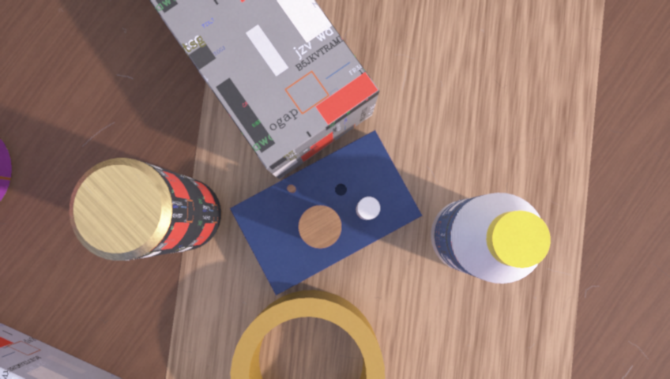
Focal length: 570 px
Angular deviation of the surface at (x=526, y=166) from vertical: 90 deg
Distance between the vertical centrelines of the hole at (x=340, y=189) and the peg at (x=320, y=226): 29 mm
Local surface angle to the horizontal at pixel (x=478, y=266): 62 deg
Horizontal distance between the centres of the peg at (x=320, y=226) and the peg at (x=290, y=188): 33 mm
